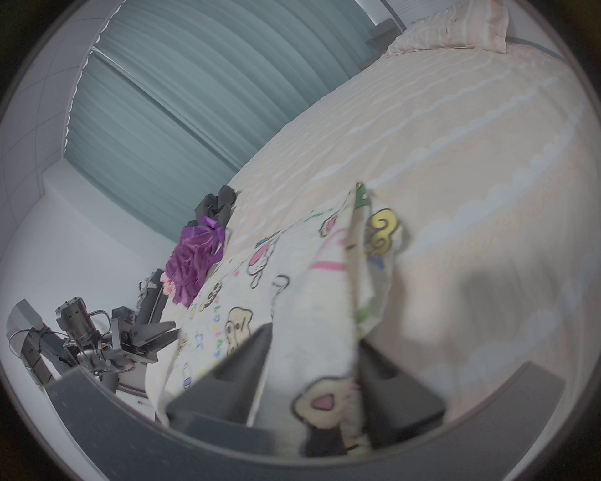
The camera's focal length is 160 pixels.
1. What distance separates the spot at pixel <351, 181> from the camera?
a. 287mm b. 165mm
b. 165mm
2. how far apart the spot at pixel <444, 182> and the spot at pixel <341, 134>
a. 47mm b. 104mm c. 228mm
c. 228mm
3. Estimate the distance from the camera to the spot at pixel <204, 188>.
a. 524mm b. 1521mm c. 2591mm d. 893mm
b. 1521mm
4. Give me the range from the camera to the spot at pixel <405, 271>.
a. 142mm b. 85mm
b. 85mm
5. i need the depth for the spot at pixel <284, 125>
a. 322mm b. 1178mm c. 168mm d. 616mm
b. 1178mm
